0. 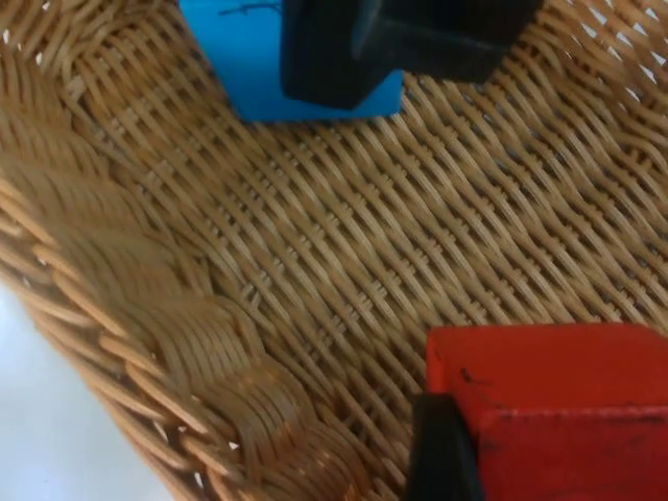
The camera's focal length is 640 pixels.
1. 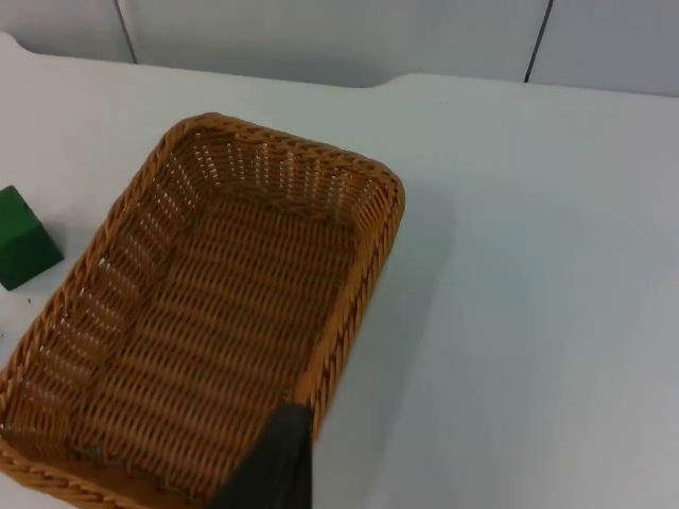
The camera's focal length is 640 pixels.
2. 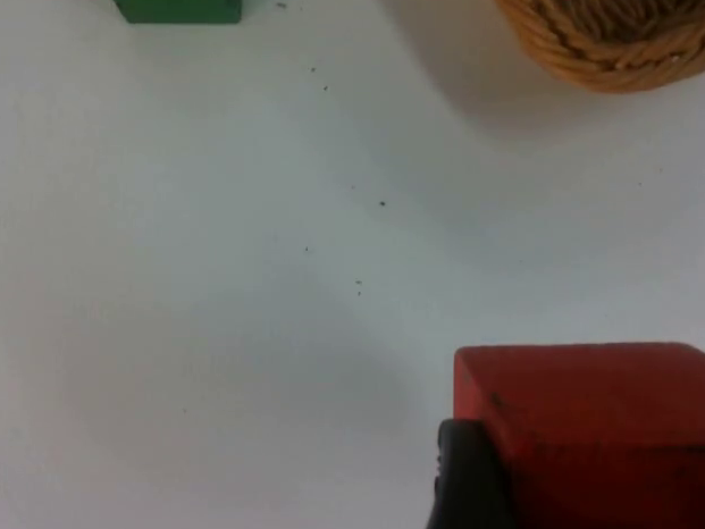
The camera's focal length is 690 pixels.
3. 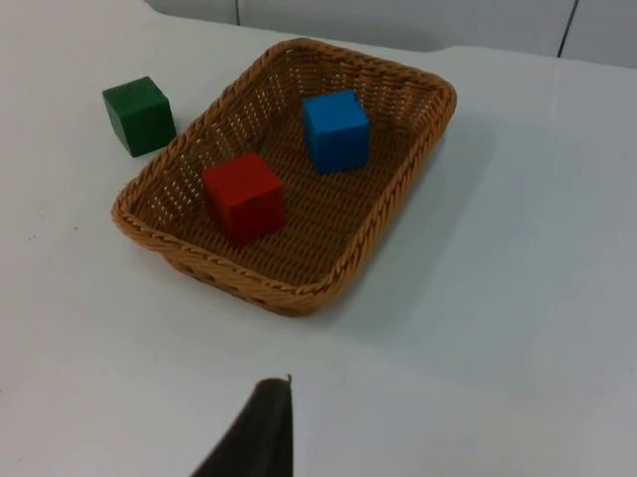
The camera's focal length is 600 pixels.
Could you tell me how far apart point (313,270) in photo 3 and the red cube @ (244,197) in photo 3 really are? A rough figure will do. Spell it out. eighty-one millimetres
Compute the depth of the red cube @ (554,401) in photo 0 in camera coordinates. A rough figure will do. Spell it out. one hundred two millimetres
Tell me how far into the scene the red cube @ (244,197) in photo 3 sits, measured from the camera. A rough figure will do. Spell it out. four hundred seventy-one millimetres
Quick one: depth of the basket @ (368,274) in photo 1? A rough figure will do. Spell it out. four hundred forty-two millimetres
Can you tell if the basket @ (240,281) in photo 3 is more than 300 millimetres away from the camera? yep
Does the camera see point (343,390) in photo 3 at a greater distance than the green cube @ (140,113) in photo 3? nope
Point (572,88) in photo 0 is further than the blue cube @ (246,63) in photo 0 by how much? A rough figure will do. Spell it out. forty-one millimetres
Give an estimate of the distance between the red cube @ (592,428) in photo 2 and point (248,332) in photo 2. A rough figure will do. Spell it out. one hundred ninety-eight millimetres
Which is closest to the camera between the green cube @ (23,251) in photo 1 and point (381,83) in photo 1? the green cube @ (23,251) in photo 1
